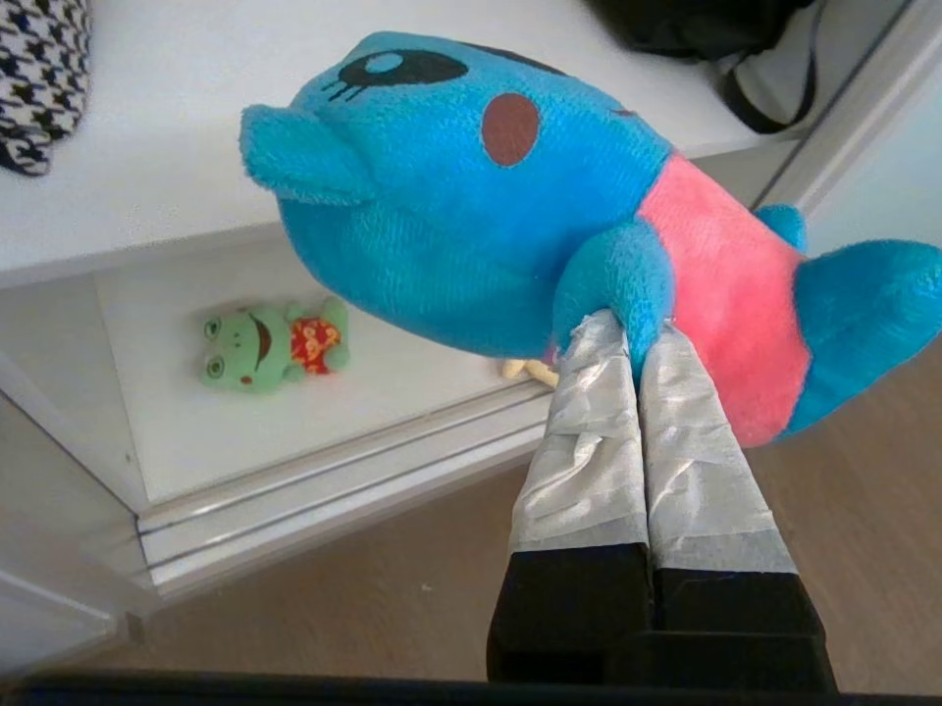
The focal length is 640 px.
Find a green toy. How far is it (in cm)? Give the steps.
Location: (275, 344)
Endpoints: (271, 307), (279, 383)
Size in pixels = √((279 − 271)² + (383 − 307)²) = 76 px
Real size ≈ 10.5 cm
Depth = focal length × real size ÷ size in pixels = 640 × 10.5 ÷ 76 = 88.4 cm
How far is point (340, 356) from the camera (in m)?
0.87
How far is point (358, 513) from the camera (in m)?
0.86
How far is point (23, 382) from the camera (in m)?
0.50
